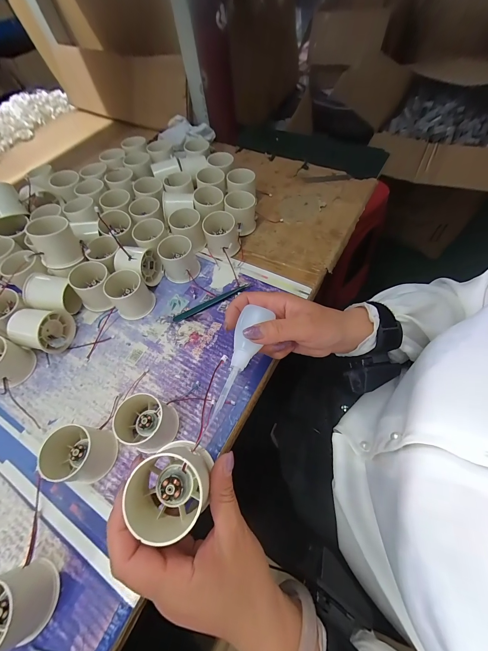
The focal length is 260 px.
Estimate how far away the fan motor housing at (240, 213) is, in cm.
44.0
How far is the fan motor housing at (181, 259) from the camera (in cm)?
39.9
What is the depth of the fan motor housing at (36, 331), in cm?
35.0
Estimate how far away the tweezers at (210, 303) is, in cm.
38.3
